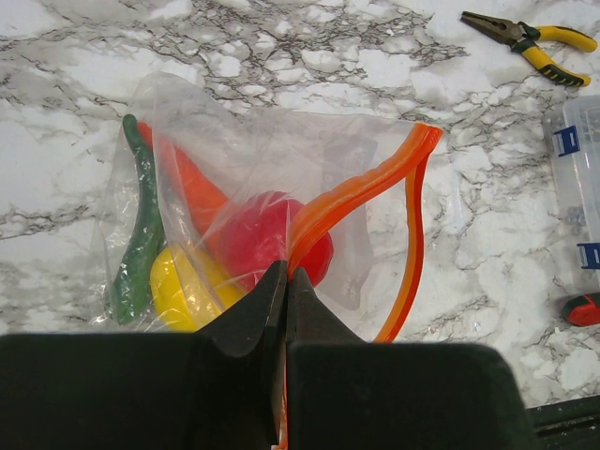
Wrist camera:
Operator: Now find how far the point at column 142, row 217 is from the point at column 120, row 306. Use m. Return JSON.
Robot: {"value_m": 0.076}
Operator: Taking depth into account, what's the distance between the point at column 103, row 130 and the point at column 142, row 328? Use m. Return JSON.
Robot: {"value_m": 0.174}
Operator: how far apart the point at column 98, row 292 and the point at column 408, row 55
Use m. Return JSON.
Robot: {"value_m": 0.372}
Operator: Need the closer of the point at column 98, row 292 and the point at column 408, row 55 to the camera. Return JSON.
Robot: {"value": "point at column 98, row 292"}
